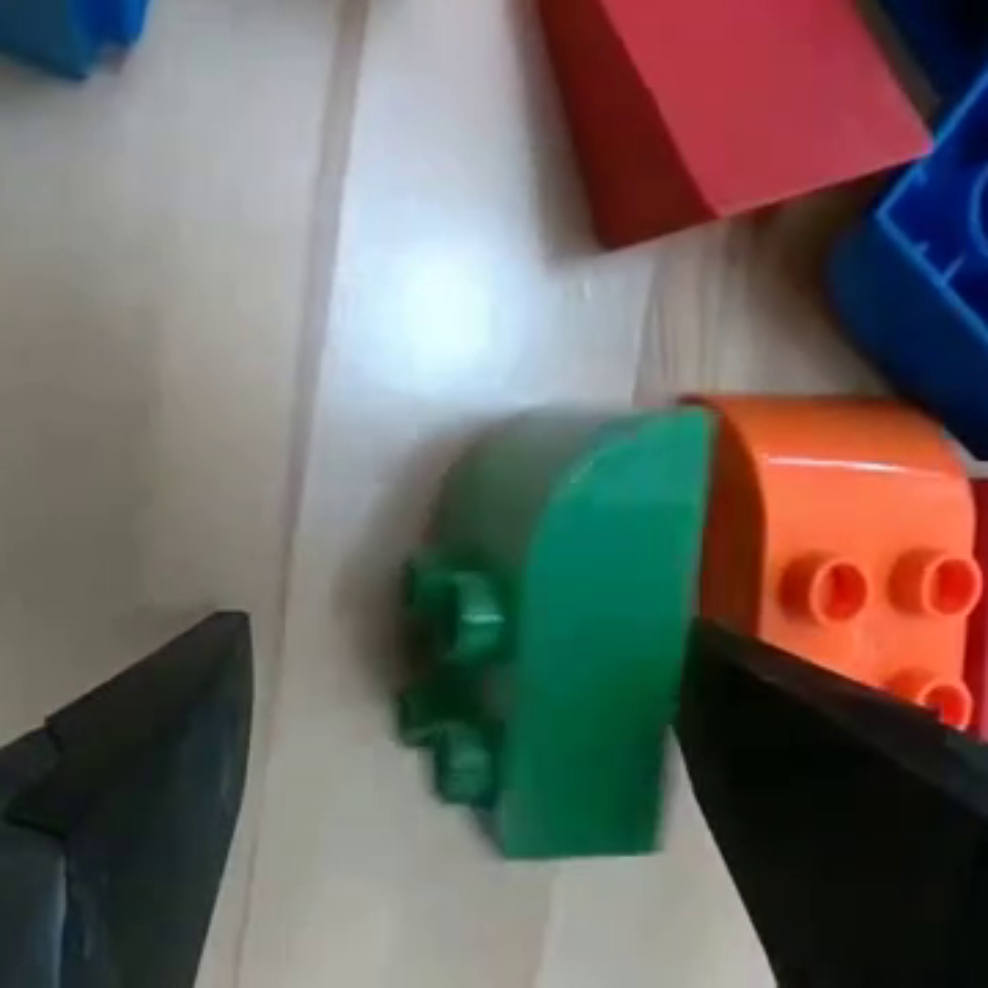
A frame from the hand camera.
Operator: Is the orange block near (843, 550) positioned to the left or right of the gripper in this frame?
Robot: right
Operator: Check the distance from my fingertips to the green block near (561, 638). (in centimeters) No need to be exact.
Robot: 2
